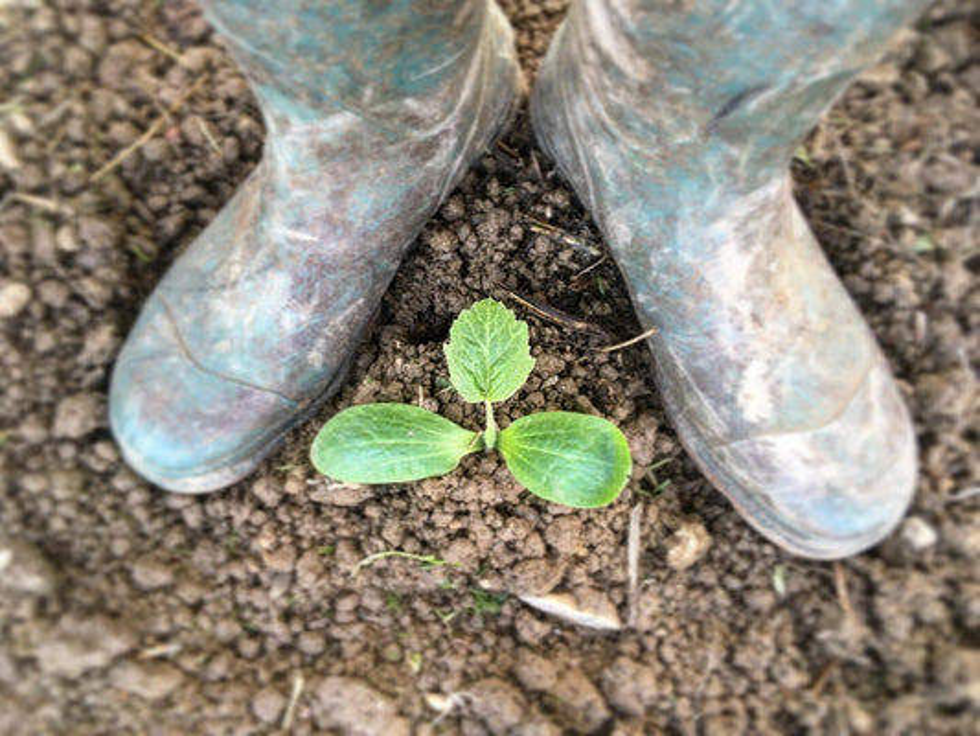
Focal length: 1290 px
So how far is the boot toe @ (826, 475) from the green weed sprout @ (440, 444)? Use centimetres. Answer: approximately 20.5 centimeters
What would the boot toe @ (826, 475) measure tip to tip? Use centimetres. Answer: approximately 10.1 centimeters
